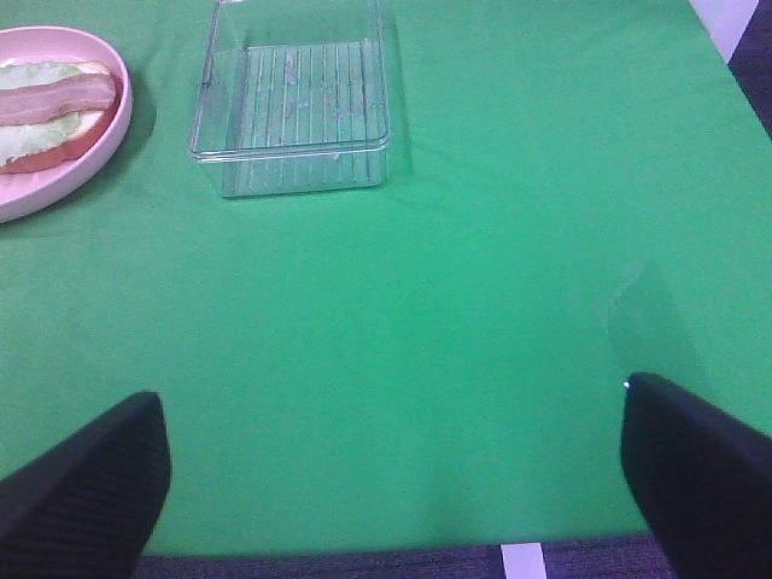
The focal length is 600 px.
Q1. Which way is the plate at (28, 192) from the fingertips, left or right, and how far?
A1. 23.2 cm to the left

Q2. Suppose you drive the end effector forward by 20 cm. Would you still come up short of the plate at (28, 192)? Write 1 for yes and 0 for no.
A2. 1

